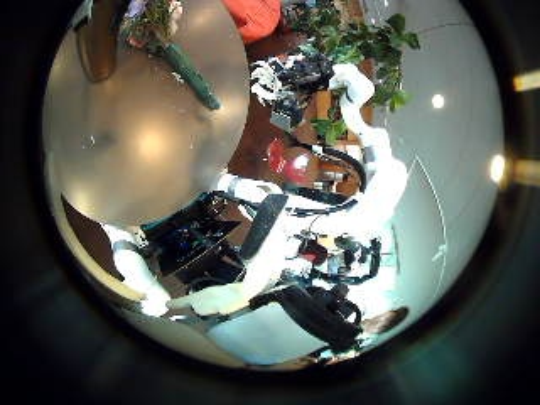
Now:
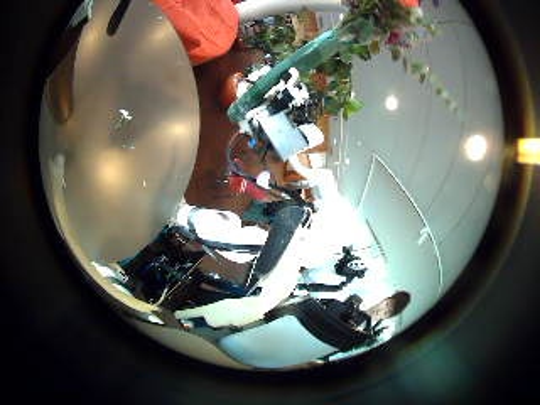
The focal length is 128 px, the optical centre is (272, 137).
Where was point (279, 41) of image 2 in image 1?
[324, 23]
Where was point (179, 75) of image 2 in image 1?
[231, 47]
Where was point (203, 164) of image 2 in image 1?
[244, 141]
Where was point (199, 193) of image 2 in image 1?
[238, 168]
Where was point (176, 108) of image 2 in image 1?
[228, 79]
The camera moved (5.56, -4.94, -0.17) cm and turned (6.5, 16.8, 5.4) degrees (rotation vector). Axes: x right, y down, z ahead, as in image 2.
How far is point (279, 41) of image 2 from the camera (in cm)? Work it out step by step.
In image 1: (324, 23)
Lens distortion: too large to triangulate
Depth by eye ~ 197.3 cm
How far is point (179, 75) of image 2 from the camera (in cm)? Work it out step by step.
In image 1: (231, 47)
Lens distortion: too large to triangulate
Depth by eye ~ 45.4 cm
